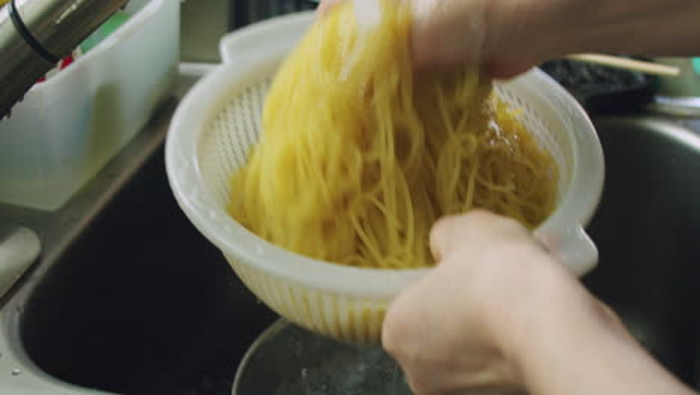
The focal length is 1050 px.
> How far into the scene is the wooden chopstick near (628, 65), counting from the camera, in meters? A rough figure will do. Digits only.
0.84
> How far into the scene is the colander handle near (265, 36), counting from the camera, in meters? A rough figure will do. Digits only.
0.70
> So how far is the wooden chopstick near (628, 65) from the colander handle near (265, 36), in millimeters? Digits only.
316
